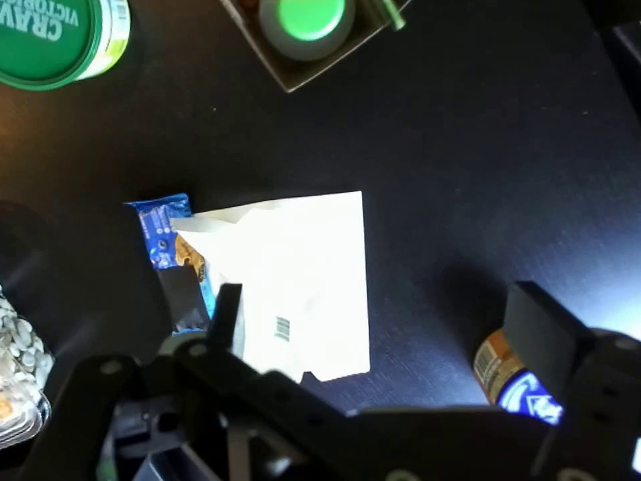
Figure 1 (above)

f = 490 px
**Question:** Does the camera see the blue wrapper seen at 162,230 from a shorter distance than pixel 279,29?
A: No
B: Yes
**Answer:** A

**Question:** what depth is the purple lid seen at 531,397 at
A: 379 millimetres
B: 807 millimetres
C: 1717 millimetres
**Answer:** A

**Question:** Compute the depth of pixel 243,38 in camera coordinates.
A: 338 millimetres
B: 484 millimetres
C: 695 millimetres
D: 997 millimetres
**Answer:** A

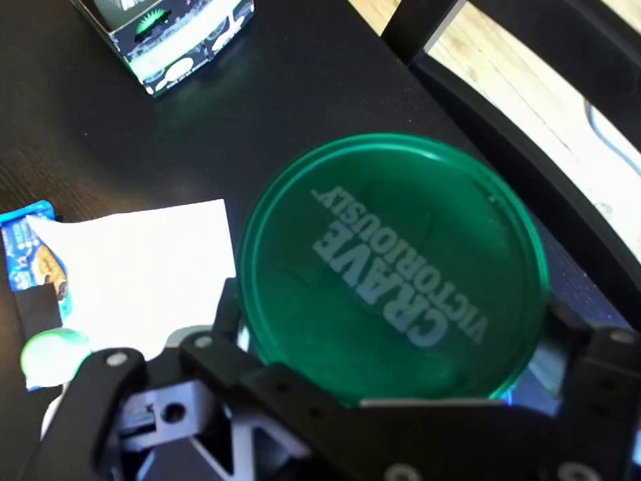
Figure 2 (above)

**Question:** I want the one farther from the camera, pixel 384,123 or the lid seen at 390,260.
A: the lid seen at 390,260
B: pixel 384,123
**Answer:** B

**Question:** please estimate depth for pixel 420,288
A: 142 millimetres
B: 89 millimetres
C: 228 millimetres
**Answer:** A

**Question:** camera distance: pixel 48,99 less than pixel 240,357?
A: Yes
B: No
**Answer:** B

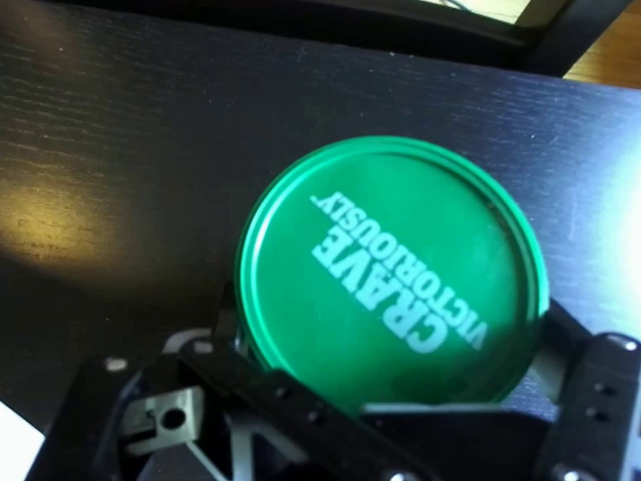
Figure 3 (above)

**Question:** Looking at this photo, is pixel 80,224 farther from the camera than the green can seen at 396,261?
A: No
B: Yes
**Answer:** B

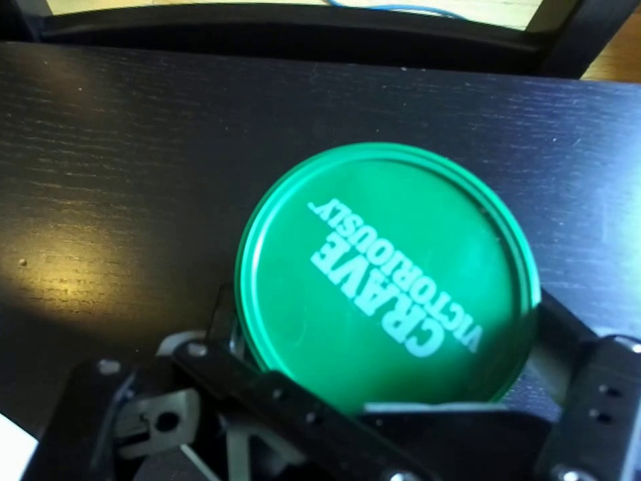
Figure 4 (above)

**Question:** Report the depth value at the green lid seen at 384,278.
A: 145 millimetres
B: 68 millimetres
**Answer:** A

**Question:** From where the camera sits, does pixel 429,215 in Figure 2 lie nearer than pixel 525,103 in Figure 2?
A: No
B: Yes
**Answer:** B

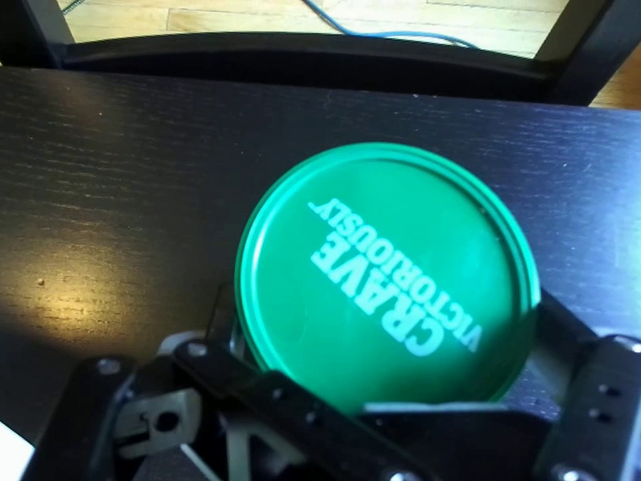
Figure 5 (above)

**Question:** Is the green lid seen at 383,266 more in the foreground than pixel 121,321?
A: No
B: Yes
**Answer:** B

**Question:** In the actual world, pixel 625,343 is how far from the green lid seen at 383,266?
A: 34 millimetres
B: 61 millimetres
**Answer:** B

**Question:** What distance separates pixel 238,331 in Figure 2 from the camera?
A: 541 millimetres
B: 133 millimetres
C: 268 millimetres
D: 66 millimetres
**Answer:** B

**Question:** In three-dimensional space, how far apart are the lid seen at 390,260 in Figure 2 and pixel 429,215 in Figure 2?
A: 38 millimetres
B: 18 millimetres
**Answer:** B

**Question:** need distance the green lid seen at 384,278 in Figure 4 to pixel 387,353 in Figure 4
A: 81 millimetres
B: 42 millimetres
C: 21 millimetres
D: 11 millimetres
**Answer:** C

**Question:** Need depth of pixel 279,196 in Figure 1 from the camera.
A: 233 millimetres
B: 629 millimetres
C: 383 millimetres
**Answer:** C

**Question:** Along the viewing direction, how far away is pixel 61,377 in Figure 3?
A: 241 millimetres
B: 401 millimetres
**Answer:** A

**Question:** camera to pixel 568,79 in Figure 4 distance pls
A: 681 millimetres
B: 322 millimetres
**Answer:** B

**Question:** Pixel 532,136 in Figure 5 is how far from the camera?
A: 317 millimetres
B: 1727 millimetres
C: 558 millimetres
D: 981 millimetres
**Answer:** A

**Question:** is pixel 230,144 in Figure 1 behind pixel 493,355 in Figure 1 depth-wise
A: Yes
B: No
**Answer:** B

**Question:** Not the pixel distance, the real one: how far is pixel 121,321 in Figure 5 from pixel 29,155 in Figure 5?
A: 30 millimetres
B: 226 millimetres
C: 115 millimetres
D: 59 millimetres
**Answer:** C

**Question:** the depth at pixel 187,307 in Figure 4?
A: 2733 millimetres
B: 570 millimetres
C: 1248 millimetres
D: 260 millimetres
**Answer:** D

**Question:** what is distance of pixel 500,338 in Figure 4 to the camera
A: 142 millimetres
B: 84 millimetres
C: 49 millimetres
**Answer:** A

